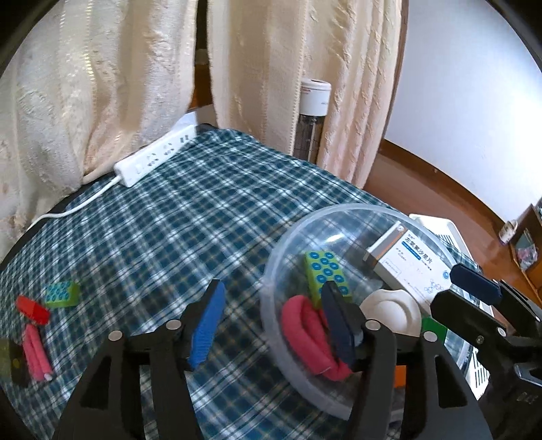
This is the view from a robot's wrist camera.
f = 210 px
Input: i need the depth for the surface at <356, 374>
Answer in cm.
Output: Maybe 13.3 centimeters.
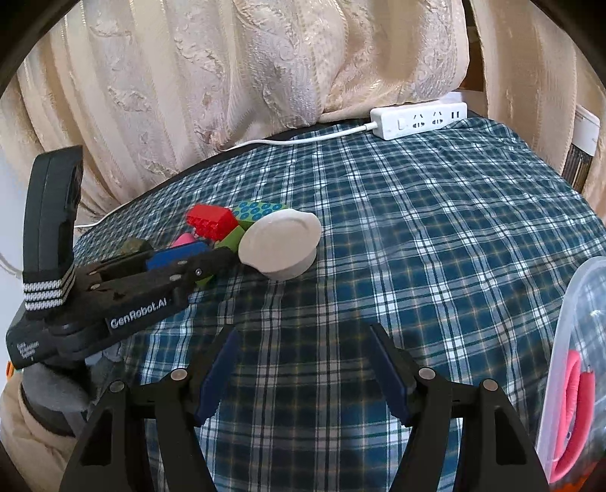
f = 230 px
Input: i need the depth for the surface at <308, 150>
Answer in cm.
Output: Maybe 31.2 centimeters.
